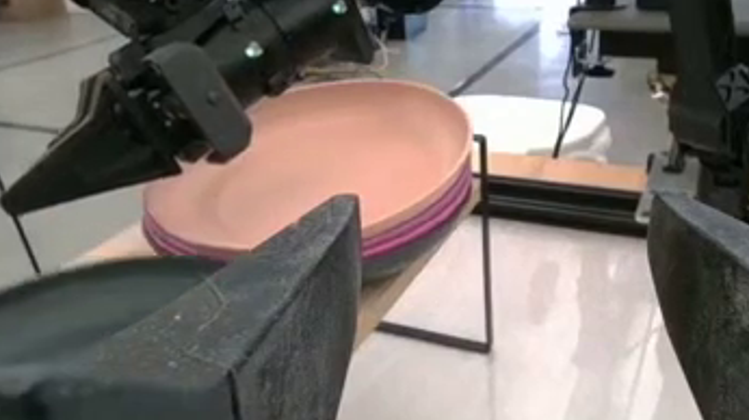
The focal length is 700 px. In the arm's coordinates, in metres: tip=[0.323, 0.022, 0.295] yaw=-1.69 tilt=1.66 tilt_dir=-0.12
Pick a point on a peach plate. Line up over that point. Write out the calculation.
Peach plate: at (369, 139)
Going straight down, the gripper lands: below the picture
Offset right in the picture: about -0.064 m
Offset up in the picture: about 0.330 m
Picture right, in the arm's axes = (cos(yaw), sin(yaw)) = (cos(-1.69), sin(-1.69)) = (-0.119, -0.993)
Picture up, in the arm's axes = (-sin(yaw), cos(yaw)) = (0.993, -0.119)
Move = offset right * picture right + offset up * picture up = -0.064 * (-0.119, -0.993) + 0.330 * (0.993, -0.119) = (0.335, 0.024) m
New position = tip + move = (0.323, 0.022) + (0.335, 0.024) = (0.658, 0.046) m
Distance to move = sqrt(0.335^2 + 0.024^2) = 0.336 m
Lined up before the move (within 0.02 m)? 0.336 >= 0.02, so no
